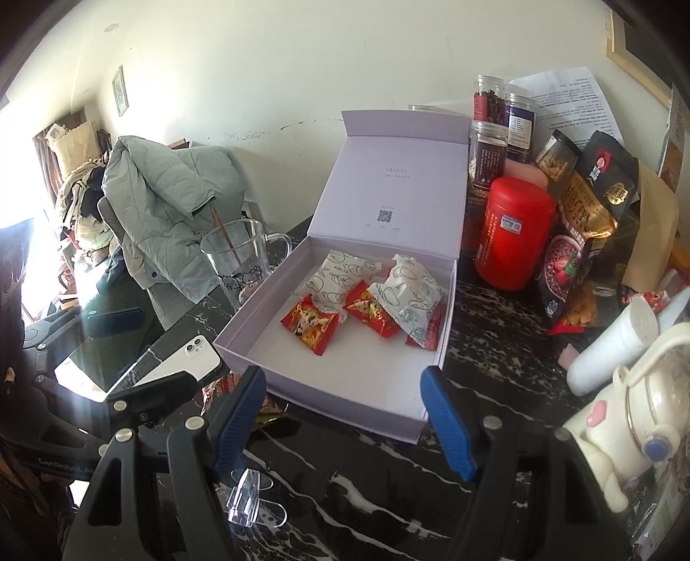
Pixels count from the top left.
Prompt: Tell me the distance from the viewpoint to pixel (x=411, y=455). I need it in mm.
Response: 210 mm or so.

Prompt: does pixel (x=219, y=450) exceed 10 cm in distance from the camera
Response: no

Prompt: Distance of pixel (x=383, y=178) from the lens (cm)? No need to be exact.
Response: It's roughly 38 cm from the lens.

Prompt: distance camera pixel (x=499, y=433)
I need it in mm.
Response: The depth is 66 mm.

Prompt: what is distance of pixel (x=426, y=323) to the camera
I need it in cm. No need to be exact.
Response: It's 29 cm away.

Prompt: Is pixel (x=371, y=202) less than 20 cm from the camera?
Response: no

